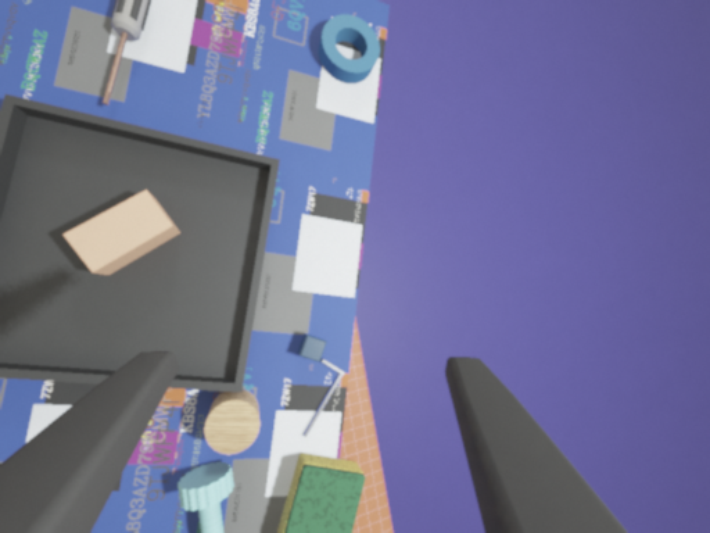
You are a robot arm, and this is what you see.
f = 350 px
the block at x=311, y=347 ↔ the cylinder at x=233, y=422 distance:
82 mm
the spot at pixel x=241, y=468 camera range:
298 mm
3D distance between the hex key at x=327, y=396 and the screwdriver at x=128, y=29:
350 mm
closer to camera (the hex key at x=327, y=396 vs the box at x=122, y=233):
the box
